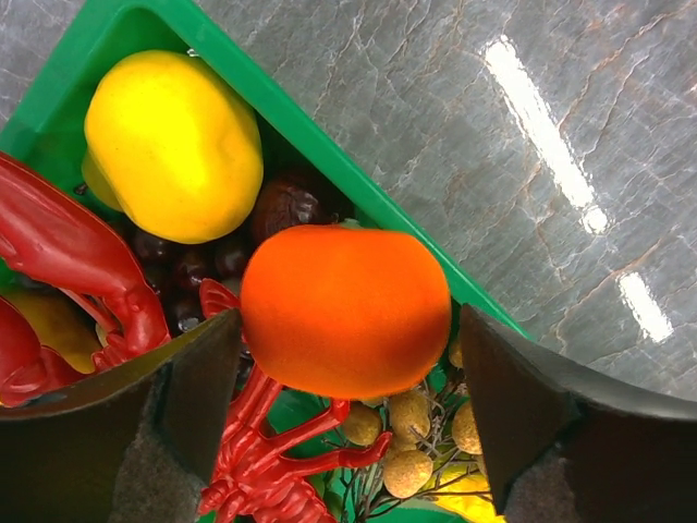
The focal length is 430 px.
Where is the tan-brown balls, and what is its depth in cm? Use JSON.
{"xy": [408, 414], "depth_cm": 20.9}
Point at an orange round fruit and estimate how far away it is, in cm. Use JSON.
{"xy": [346, 311], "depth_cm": 12.4}
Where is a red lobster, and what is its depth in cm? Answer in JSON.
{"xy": [65, 251], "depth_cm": 15.0}
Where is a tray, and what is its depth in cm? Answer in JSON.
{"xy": [327, 163], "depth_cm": 16.6}
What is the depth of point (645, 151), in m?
0.232
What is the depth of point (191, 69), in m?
0.156
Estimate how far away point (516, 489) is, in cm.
9.8
